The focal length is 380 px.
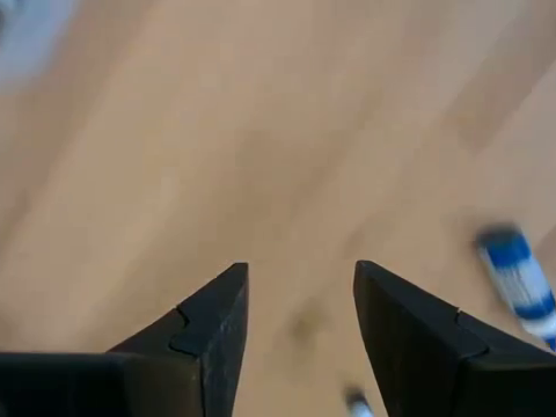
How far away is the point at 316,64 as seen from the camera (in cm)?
30.3

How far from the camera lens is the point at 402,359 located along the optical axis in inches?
2.98

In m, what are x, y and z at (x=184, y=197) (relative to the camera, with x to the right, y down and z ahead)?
(-0.078, -0.009, 0.309)

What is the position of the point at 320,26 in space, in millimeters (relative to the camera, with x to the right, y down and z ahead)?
(33, -144, 298)

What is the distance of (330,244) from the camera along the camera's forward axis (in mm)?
326

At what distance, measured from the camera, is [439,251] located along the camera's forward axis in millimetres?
336

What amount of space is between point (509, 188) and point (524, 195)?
1.6 cm

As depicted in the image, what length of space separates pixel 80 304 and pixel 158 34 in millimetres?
234

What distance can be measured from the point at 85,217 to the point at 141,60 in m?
0.135

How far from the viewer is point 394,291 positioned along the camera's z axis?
84mm

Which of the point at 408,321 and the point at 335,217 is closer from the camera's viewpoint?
the point at 408,321

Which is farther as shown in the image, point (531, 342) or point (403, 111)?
point (531, 342)

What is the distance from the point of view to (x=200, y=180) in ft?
1.010

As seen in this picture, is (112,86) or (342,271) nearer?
(112,86)

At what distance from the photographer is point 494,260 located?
0.313 meters

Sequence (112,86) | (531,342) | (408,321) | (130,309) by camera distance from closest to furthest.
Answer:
(408,321) → (112,86) → (130,309) → (531,342)

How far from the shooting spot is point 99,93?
0.290 metres

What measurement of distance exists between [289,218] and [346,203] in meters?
0.051

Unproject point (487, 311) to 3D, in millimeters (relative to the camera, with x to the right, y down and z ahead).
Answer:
(190, 93, 349)

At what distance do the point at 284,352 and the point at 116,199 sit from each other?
7.83 inches

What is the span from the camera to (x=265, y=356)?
337 mm

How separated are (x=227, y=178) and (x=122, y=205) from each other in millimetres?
91

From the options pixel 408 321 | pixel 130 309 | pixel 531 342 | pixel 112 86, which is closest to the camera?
pixel 408 321
